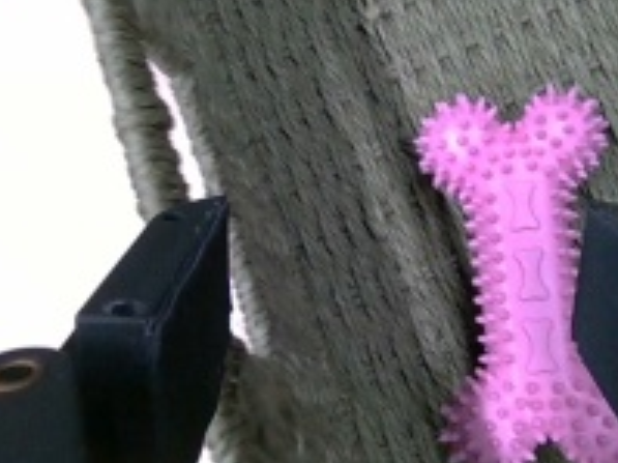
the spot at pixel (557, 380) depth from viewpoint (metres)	0.188
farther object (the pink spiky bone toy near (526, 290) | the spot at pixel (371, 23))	spot at pixel (371, 23)
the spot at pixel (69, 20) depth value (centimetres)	28.7
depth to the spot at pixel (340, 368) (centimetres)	23.3
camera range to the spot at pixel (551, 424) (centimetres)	18.7
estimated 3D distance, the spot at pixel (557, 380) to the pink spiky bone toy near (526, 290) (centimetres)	2.6
